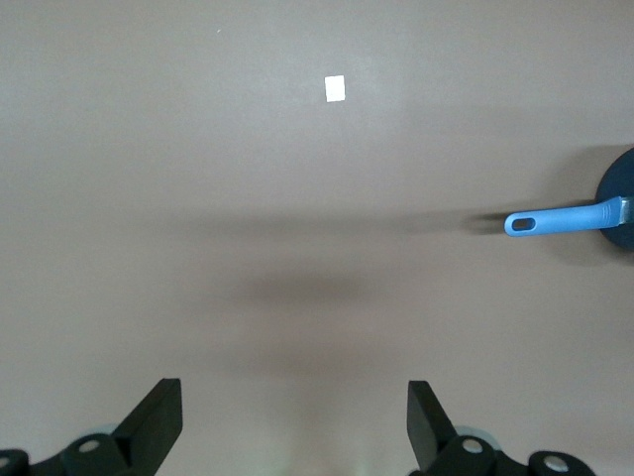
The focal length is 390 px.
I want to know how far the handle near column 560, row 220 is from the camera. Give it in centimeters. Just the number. 45.5
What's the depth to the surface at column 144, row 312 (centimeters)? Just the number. 57.6
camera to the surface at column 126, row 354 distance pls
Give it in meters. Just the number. 0.594
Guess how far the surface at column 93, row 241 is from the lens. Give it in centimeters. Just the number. 54.7
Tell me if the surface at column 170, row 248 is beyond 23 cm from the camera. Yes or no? yes
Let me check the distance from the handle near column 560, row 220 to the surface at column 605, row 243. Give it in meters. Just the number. 0.175
